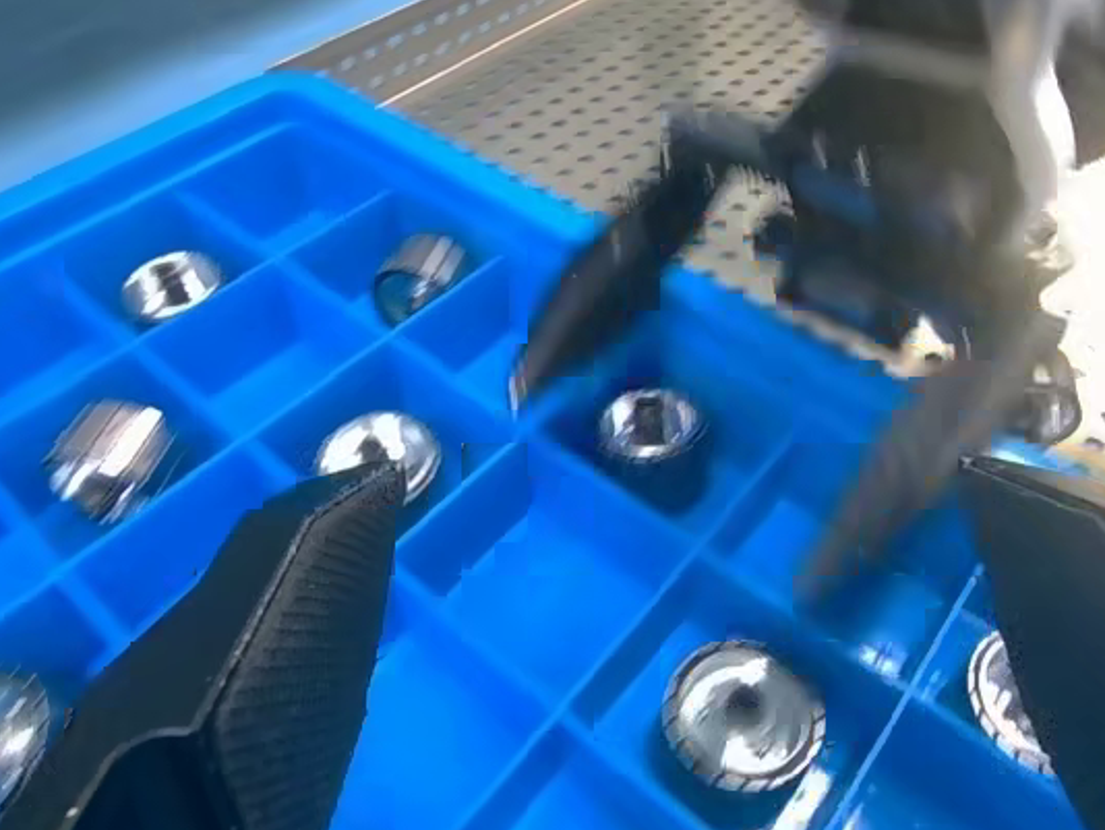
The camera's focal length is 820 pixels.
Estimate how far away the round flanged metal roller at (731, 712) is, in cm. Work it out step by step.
Actual span ≈ 3.4 cm
Edge pixels: (680, 669), (802, 772)
Span in pixels = √((802 - 680)² + (772 - 669)²) = 160 px
Distance from the camera = focal length × actual span / span in pixels = 820 × 3.4 / 160 = 17.4 cm
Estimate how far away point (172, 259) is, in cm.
27.1
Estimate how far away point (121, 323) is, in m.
0.27
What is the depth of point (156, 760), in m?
0.06
